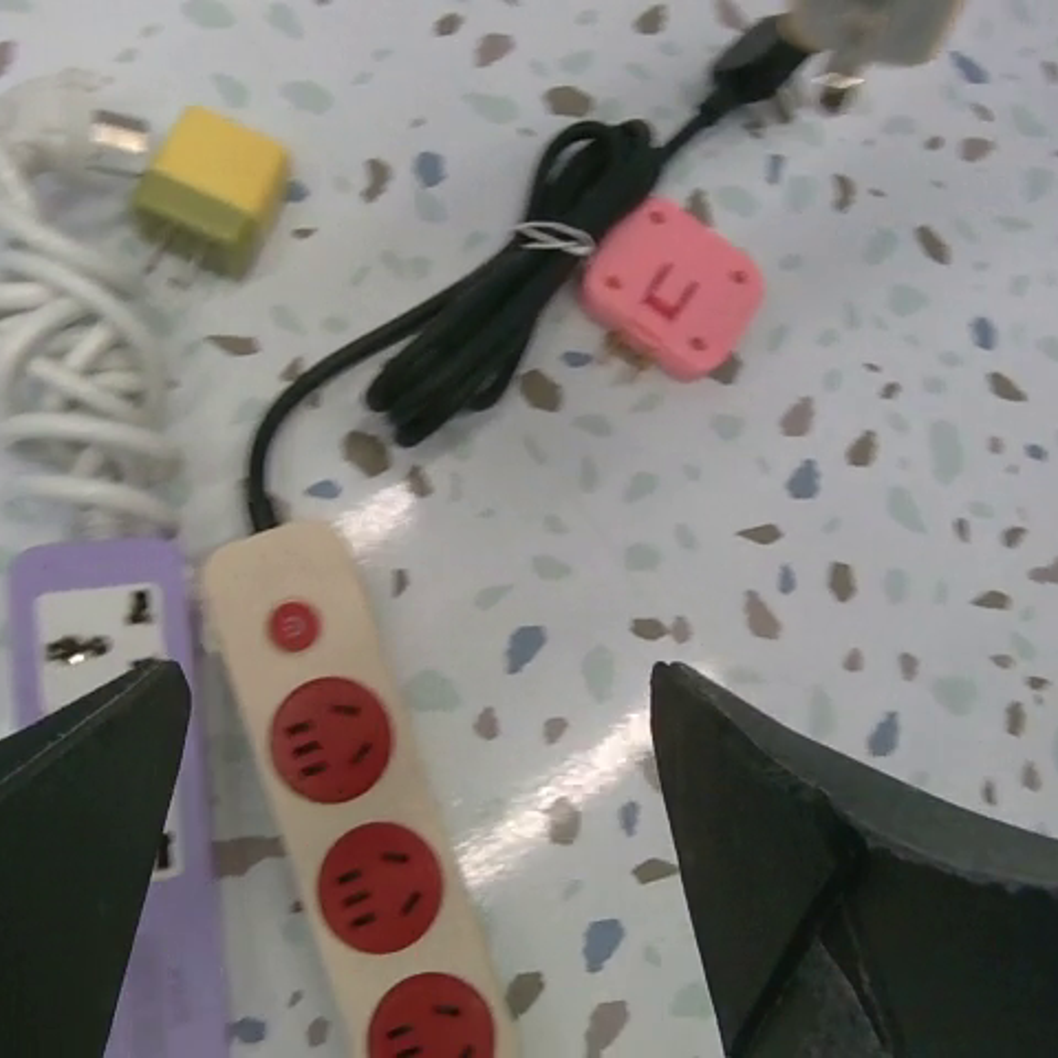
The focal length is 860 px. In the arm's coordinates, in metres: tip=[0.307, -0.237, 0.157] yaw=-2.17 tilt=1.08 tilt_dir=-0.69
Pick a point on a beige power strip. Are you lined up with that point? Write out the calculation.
Beige power strip: at (340, 752)
Where the gripper would land if lowered vertically: (367, 703)
Offset right in the image ≈ -0.007 m
Offset up in the image ≈ -0.015 m
Image right, in the arm's axes = (cos(yaw), sin(yaw)) = (cos(-2.17), sin(-2.17)) = (-0.564, -0.826)
Image up, in the arm's axes = (-sin(yaw), cos(yaw)) = (0.826, -0.564)
Move = offset right × image right + offset up × image up = -0.007 × (-0.564, -0.826) + (-0.015) × (0.826, -0.564) = (-0.008, 0.014) m
New position = tip + move = (0.307, -0.237) + (-0.008, 0.014) = (0.299, -0.223) m
Distance to move = √((-0.008)² + 0.014²) = 0.016 m
Lined up (within 0.02 m)? 0.016 < 0.02, so yes
